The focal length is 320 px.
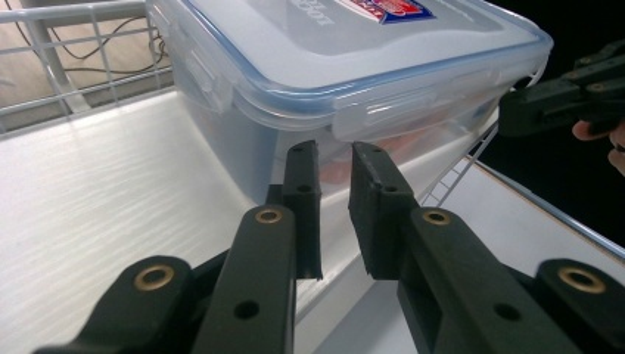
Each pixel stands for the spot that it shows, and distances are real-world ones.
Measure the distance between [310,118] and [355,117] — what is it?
2.2 centimetres

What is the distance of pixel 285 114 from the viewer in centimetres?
9.6

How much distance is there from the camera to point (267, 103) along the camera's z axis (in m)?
0.095

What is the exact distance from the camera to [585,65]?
20.3 centimetres

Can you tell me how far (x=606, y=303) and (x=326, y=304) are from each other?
0.921 feet

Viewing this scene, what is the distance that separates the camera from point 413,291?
75mm

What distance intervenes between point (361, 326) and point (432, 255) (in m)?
0.294

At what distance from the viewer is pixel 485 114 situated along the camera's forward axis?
0.740 ft

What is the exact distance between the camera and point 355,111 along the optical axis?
112mm

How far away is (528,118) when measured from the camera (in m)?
0.189

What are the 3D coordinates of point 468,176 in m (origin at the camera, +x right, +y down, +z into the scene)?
(0.248, -0.002, 0.510)

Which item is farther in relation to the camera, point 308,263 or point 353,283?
point 353,283

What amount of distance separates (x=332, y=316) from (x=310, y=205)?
25.7 centimetres

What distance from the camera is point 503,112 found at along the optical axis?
19.2 cm

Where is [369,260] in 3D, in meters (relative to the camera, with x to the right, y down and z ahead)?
(0.015, 0.022, 0.085)

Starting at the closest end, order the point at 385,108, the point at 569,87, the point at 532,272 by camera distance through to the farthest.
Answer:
the point at 385,108 → the point at 569,87 → the point at 532,272

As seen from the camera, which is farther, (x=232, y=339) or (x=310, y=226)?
(x=310, y=226)

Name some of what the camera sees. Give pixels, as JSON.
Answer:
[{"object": "container", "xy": [354, 61]}]
